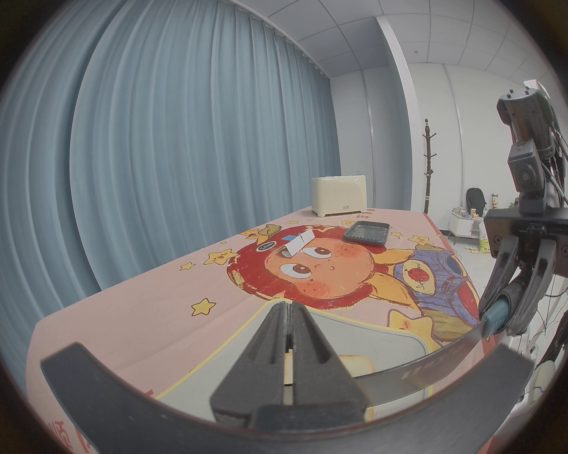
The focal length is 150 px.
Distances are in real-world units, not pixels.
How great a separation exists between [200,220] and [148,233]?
0.301 meters

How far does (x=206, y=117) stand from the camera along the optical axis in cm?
76.0

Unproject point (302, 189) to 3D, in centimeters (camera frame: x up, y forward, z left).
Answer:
(41.9, 169.9, -20.2)

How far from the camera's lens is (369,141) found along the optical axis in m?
2.205

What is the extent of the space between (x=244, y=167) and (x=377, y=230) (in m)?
0.943

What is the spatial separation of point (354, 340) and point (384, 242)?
25.4 cm

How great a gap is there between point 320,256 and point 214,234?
2.660 ft

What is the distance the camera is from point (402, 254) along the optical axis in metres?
0.265

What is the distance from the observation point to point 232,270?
0.938ft

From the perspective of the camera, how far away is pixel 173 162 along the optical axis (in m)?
0.674

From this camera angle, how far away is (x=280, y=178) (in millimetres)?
1397

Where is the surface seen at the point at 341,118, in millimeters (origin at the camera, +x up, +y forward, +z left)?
(1954, 2338, -1025)

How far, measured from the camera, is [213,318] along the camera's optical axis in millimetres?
169

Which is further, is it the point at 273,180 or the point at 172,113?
the point at 273,180

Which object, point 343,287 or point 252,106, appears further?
point 252,106

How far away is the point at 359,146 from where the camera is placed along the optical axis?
232.3 cm

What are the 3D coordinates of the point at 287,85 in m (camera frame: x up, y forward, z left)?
(1.528, 1.298, -0.028)

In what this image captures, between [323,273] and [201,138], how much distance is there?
97.6cm

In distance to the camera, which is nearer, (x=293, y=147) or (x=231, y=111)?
(x=231, y=111)

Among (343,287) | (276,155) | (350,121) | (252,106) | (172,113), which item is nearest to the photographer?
(343,287)

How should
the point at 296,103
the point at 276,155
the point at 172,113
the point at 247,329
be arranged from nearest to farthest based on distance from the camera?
the point at 247,329 → the point at 172,113 → the point at 276,155 → the point at 296,103

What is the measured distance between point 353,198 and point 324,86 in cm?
269.6

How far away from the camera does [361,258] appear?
27.7 centimetres
